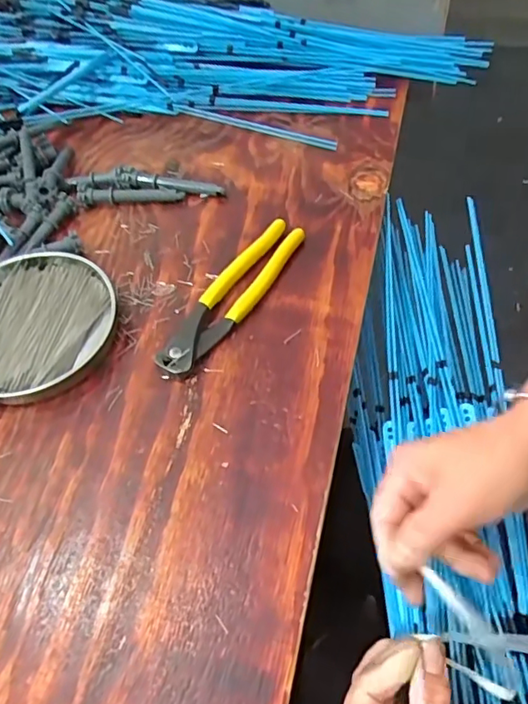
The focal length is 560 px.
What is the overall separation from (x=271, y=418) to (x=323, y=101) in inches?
14.30

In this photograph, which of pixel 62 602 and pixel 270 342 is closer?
pixel 62 602

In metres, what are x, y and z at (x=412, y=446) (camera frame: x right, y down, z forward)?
(0.085, 0.054, 0.321)

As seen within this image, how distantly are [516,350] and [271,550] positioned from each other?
3.736 ft

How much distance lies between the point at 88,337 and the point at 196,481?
0.141 meters

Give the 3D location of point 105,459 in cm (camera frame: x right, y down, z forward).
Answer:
(-10.7, 7.3, 37.9)

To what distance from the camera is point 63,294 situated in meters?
0.443

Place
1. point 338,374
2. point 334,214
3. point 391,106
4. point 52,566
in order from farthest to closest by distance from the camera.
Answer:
point 391,106, point 334,214, point 338,374, point 52,566

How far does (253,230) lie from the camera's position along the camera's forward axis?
1.594 feet

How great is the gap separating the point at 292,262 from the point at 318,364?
0.102 metres

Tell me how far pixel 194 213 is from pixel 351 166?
152mm

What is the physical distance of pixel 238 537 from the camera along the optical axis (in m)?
0.341

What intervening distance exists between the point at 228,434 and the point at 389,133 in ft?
1.138

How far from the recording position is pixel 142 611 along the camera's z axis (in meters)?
0.323

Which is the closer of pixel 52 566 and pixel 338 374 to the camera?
pixel 52 566

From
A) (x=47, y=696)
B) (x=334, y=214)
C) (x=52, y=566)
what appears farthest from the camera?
(x=334, y=214)

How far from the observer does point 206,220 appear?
49.6 centimetres

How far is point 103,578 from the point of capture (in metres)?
0.337

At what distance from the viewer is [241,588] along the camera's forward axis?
0.325 metres

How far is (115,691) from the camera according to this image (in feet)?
0.989

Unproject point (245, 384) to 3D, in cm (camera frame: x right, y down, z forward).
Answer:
(-1.3, 2.4, 40.1)

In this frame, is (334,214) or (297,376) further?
(334,214)

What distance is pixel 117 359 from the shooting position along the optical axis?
0.422m
